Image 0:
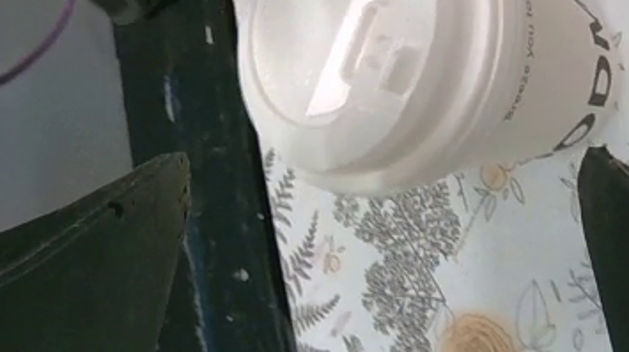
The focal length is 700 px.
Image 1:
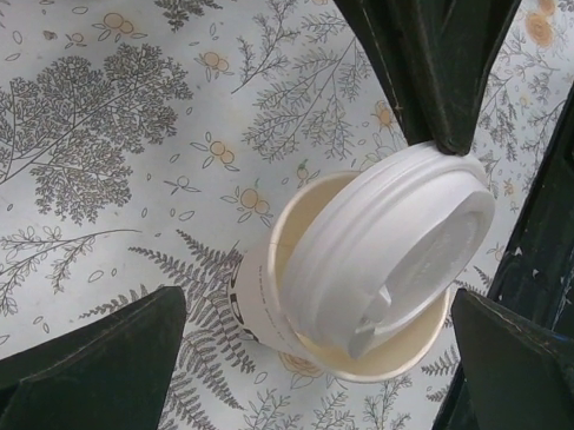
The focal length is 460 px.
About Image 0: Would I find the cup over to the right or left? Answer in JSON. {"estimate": "right"}
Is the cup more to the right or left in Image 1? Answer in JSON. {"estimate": "right"}
